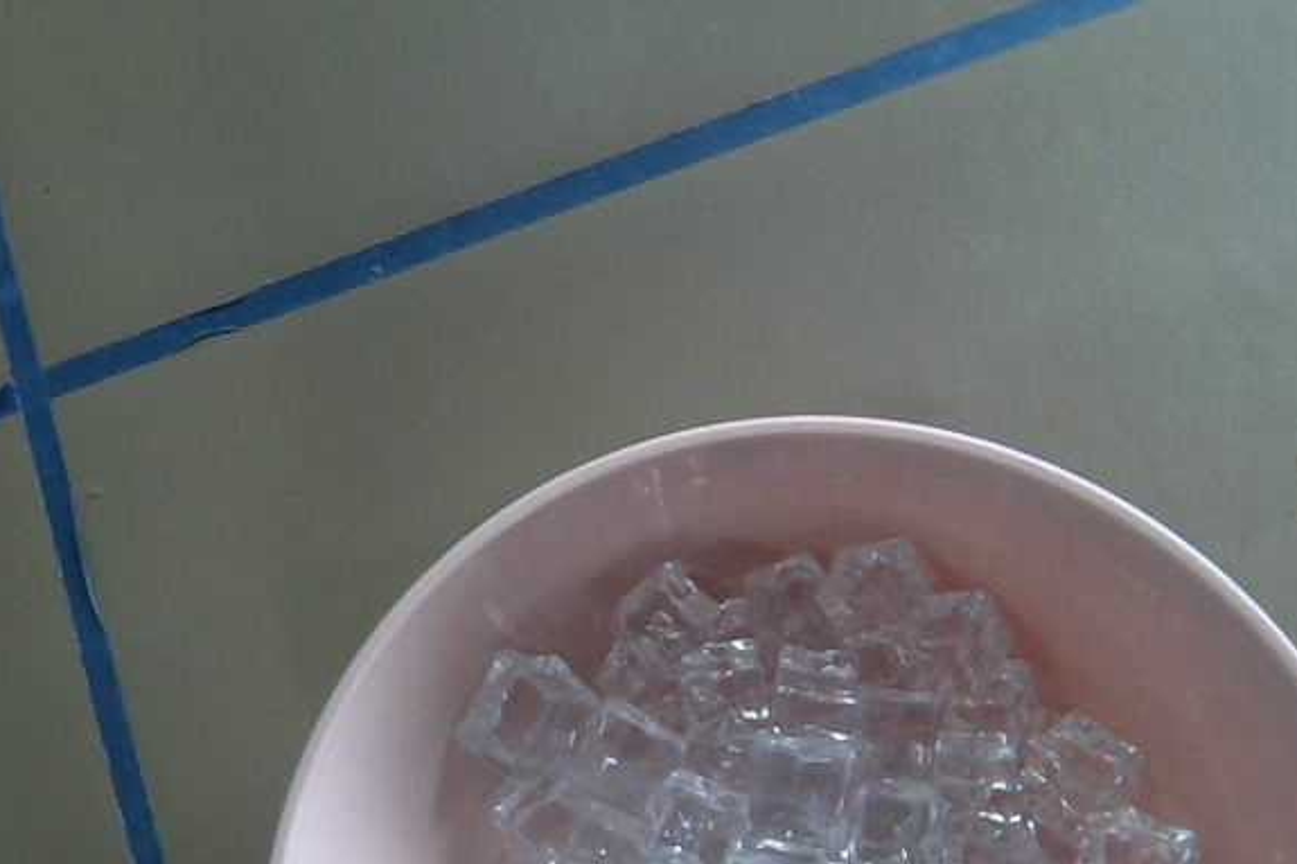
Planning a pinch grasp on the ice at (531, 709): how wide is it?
That'd be about 2.7 cm.

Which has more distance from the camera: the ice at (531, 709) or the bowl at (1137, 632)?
the ice

